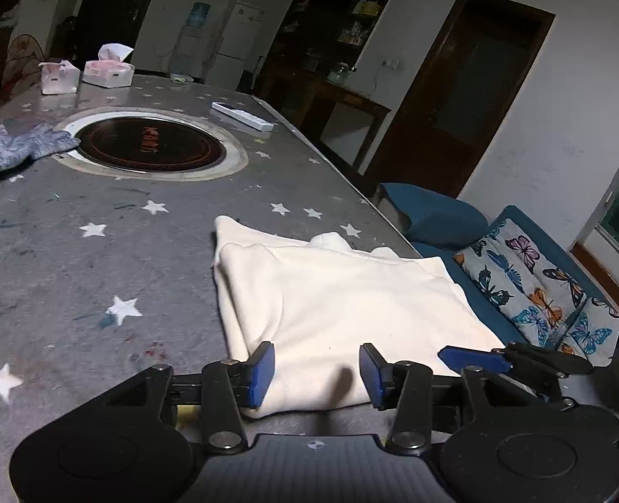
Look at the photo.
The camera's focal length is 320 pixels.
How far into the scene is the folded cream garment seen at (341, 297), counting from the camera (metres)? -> ~0.229 metres
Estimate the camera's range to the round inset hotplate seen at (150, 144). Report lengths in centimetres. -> ~39.1 centimetres
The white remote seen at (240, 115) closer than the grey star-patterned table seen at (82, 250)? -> no
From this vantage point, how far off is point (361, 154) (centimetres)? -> ~263.1 centimetres
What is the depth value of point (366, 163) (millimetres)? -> ~2591 millimetres
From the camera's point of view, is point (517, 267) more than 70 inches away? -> no
